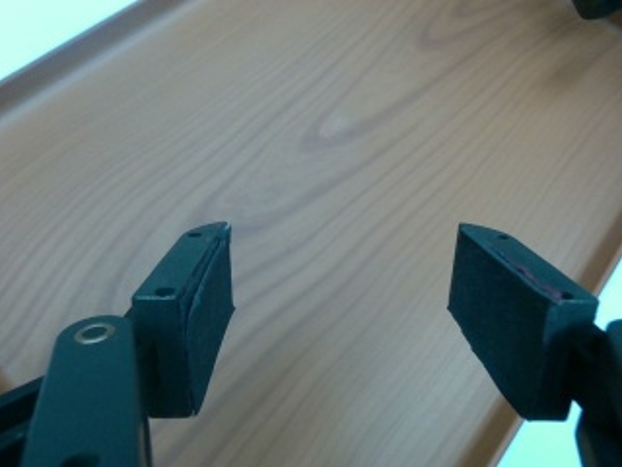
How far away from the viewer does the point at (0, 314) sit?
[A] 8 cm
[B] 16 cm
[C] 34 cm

[B]

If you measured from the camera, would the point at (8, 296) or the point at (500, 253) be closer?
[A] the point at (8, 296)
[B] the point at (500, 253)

[B]

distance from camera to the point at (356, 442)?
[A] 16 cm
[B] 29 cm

[A]

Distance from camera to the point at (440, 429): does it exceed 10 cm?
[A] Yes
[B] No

[A]

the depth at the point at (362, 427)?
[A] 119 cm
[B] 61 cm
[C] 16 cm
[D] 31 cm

[C]

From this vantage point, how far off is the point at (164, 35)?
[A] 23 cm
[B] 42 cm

[A]

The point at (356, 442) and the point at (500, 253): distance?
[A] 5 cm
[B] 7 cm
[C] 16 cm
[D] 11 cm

[D]

